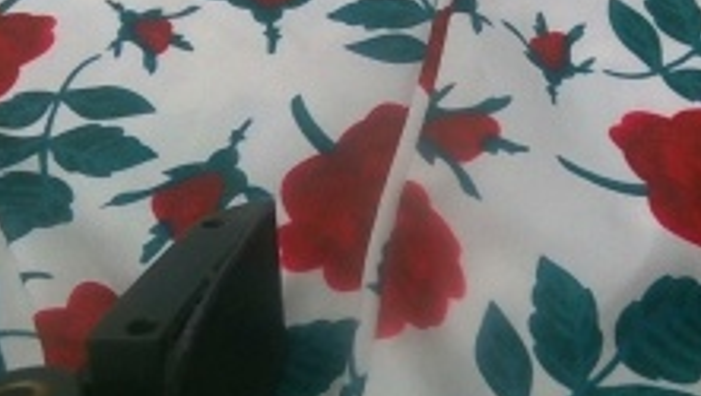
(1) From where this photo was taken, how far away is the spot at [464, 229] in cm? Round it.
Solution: 11
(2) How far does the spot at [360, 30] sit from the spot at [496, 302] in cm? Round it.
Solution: 6
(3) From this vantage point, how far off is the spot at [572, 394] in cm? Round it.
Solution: 9
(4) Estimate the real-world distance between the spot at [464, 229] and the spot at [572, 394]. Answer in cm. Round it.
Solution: 3
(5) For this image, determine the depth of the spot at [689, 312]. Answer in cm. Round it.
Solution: 10
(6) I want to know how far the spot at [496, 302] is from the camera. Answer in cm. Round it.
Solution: 10
